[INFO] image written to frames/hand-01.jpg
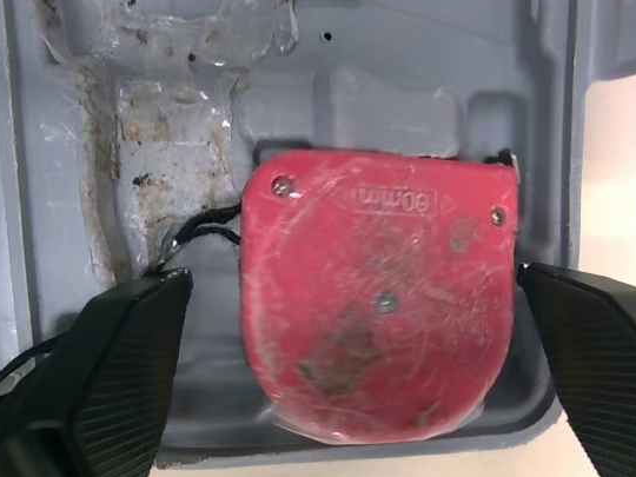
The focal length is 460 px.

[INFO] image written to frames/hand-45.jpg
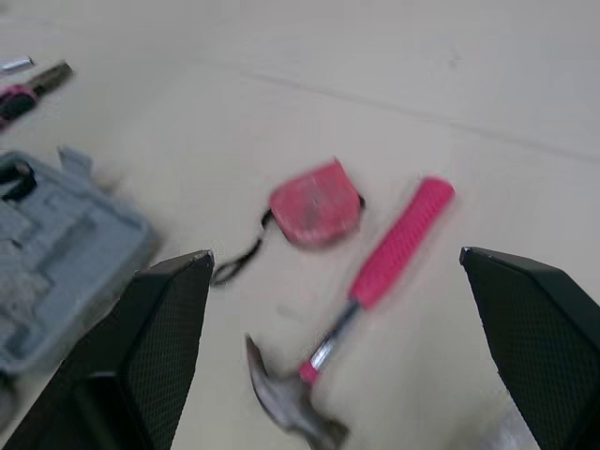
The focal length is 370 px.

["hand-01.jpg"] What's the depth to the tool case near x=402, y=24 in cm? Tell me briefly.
Roughly 10.2 centimetres from the viewpoint.
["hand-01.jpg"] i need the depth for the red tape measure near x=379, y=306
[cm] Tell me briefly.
It's roughly 8.9 centimetres from the lens.
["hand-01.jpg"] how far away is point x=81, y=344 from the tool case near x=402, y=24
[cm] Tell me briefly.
Looks like 8.9 centimetres.
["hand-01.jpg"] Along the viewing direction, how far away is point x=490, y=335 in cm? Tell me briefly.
I'd say 9.4 centimetres.
